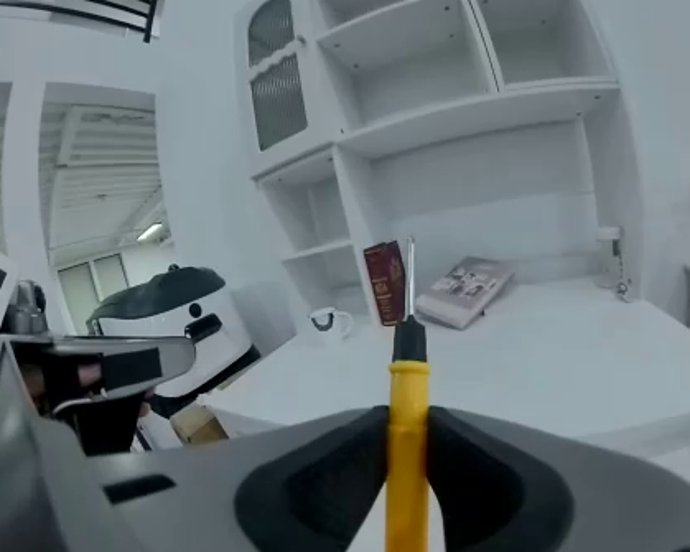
range to the spot at pixel (376, 343)	24 inches
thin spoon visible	no
pixel of the yellow-handled screwdriver	(405, 465)
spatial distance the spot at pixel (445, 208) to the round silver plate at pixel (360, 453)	no round silver plate in this image
